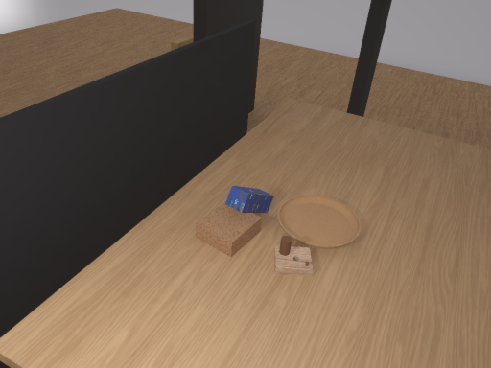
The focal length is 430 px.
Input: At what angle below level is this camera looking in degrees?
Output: 34°.
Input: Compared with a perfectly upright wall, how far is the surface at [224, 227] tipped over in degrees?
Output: 90°.
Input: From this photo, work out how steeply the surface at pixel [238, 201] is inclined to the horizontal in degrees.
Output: 60°.
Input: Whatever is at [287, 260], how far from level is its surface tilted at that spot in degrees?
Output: 1°.
